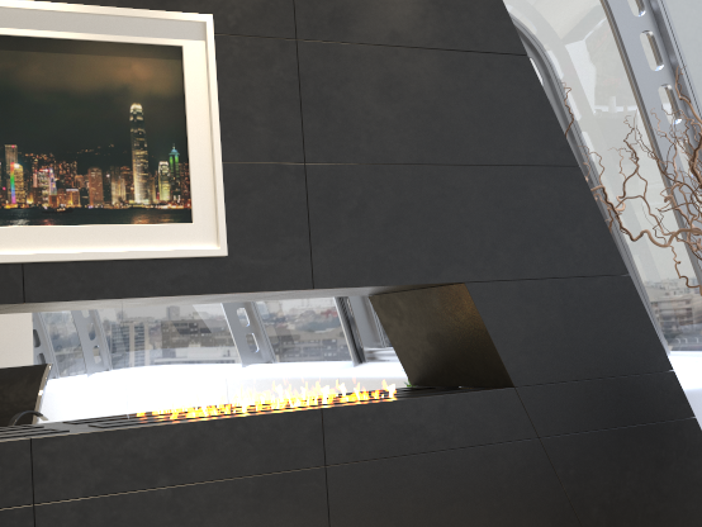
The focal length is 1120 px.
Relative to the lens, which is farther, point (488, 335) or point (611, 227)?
point (611, 227)

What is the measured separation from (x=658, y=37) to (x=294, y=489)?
3442mm

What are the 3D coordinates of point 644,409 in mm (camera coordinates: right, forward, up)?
(1163, 4463, -580)

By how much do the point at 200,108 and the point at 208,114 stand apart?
33 mm

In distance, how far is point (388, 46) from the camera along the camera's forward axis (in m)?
4.06

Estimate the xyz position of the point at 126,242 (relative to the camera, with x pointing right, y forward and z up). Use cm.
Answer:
(-70, 352, 7)

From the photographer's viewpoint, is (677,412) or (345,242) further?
(677,412)

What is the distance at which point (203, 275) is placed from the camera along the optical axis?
3.65 meters

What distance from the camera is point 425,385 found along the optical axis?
444cm

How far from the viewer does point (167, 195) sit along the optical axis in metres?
3.61

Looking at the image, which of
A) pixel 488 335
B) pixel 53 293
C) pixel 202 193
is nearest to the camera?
pixel 53 293

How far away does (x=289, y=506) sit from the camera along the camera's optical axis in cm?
372

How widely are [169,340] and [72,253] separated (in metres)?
0.64

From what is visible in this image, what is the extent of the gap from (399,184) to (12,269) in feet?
4.58

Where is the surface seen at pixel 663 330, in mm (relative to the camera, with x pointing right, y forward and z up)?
(1606, 5779, -341)

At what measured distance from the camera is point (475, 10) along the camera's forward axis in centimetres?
426

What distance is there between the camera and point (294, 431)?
3.75m

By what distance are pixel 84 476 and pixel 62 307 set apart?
0.65 m

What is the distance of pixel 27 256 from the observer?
3367mm

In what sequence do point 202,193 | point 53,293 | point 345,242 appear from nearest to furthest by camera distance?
point 53,293 < point 202,193 < point 345,242

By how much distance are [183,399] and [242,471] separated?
0.33m

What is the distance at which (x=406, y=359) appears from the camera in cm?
441

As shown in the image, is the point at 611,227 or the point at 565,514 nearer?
the point at 565,514
